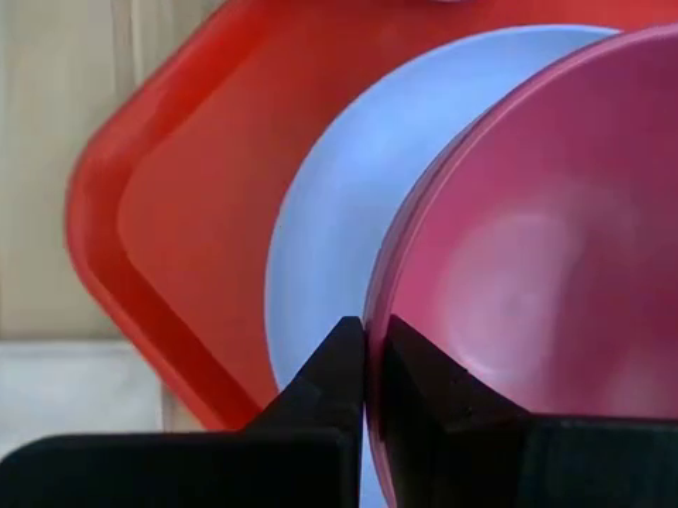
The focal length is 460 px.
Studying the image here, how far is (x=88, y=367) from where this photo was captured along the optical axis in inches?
9.87

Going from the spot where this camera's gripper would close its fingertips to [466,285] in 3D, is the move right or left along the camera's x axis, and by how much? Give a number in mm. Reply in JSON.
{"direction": "right", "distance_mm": 29}

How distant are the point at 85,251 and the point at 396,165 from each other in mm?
174

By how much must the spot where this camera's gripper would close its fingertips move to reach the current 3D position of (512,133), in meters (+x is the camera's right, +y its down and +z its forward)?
(0.036, -0.048, 0.004)

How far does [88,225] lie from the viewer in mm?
248

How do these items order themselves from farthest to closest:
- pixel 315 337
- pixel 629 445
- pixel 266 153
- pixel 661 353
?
pixel 266 153 → pixel 315 337 → pixel 661 353 → pixel 629 445

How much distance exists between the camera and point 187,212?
0.853ft

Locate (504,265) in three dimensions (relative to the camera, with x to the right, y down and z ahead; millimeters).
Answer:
(47, 3, 132)

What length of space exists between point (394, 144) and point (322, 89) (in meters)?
0.058

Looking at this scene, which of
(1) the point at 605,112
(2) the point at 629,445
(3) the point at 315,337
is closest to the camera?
(2) the point at 629,445

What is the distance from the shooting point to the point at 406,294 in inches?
4.66

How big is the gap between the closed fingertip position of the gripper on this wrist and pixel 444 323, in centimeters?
3.0

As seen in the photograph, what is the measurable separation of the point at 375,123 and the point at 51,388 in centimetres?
23.2

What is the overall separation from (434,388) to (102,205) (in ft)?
0.803

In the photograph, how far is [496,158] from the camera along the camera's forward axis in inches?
4.57

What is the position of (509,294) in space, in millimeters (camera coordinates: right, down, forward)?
(49, 12, 134)

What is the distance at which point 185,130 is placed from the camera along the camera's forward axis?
265mm

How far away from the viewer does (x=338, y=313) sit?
23.4cm

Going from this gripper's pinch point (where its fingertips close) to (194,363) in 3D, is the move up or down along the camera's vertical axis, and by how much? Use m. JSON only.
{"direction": "down", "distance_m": 0.040}

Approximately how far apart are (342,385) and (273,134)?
213 millimetres

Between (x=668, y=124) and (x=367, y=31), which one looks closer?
(x=668, y=124)

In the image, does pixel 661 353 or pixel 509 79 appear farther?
pixel 509 79

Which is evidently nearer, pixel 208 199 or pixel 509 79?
pixel 509 79

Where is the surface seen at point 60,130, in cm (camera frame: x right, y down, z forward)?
(-17.4, -7.7, 27.7)

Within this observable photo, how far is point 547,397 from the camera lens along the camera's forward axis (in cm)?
13.6

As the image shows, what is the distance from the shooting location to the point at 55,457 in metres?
0.034

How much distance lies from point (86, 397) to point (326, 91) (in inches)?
8.65
